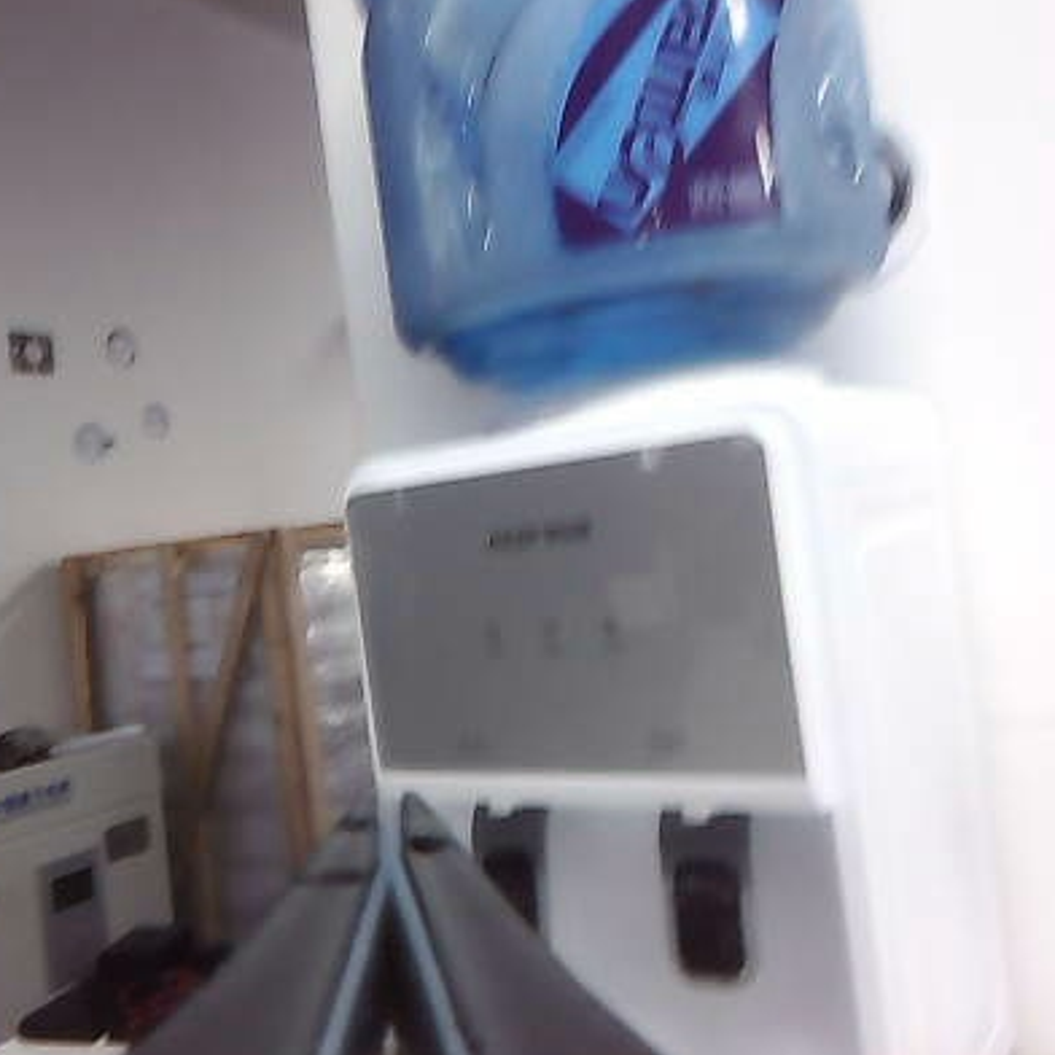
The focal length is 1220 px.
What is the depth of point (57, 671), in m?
2.650
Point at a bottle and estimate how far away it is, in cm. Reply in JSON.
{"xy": [633, 173], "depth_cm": 58.2}
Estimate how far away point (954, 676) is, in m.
0.674
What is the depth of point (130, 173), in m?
3.005
